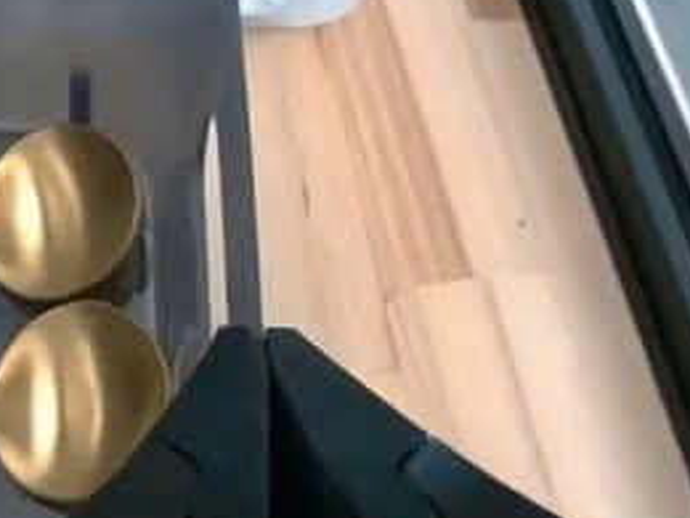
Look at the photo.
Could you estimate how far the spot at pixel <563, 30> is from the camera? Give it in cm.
24.8
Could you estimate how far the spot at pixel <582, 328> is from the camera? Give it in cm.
22.4
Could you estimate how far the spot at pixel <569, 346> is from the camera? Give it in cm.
22.1
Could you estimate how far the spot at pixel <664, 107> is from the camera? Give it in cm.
23.7
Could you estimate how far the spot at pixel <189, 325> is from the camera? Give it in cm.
18.0
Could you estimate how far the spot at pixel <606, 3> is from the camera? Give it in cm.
24.7
